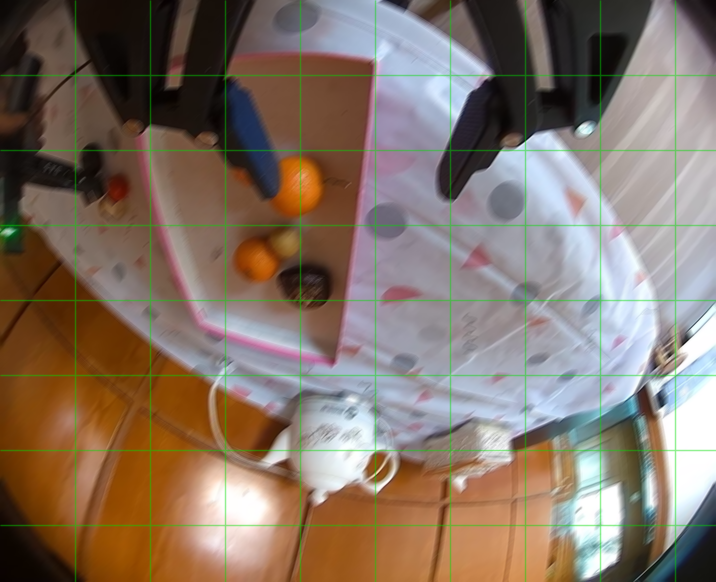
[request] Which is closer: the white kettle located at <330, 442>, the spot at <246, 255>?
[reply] spot at <246, 255>
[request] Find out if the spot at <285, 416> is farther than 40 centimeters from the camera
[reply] Yes
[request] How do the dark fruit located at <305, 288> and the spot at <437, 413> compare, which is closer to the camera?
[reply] dark fruit located at <305, 288>
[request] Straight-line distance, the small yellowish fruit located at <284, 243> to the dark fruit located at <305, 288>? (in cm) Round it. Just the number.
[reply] 5
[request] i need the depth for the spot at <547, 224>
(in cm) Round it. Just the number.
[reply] 18
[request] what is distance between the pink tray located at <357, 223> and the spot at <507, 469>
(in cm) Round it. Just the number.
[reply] 102
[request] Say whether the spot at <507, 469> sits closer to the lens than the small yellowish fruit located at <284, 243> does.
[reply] No
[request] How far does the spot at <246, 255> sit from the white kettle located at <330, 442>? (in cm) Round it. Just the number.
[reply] 32
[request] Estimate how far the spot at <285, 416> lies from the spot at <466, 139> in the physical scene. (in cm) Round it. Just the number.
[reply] 56
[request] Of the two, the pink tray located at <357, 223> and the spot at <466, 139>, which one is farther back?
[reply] pink tray located at <357, 223>
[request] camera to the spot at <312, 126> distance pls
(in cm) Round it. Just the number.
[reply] 16
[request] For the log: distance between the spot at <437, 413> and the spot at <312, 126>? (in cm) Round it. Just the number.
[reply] 46
